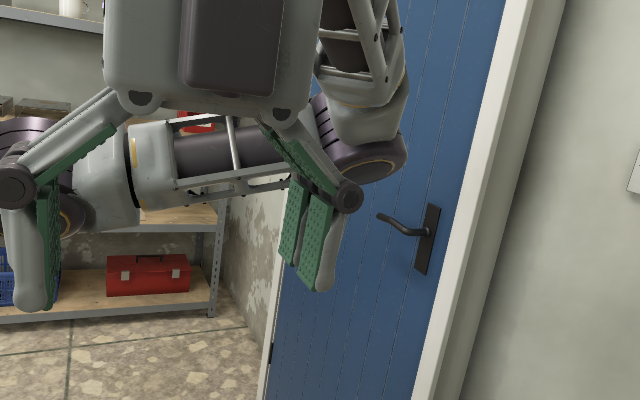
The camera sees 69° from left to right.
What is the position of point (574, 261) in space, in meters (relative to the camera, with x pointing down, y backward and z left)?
(0.105, -0.788, -0.435)

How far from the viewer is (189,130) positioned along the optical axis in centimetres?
221.0

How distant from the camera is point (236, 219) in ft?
8.697

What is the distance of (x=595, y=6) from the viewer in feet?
2.516

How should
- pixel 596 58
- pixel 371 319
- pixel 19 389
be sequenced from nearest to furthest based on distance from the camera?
pixel 596 58, pixel 371 319, pixel 19 389

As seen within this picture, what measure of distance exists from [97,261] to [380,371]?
197.9 cm

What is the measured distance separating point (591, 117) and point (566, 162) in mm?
84

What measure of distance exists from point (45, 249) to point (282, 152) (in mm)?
117

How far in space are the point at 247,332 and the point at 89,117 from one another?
230.7 centimetres

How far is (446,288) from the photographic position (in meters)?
0.894

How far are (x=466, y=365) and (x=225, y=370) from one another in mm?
1327

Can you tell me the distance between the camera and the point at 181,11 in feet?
0.546

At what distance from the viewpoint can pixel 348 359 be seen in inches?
49.44

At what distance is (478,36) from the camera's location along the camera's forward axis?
0.858 metres

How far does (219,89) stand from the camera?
0.160 m

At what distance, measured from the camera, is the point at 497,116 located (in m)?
0.792

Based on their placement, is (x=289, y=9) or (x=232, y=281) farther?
(x=232, y=281)

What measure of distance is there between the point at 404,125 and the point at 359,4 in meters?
0.798

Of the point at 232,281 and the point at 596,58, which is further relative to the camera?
the point at 232,281

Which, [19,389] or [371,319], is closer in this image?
[371,319]

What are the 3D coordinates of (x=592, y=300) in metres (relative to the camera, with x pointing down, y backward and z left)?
(0.165, -0.758, -0.448)

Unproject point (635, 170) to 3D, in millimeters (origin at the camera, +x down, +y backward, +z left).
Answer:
(-44, -693, -474)

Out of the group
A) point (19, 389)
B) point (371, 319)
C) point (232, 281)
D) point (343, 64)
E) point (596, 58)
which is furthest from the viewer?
point (232, 281)
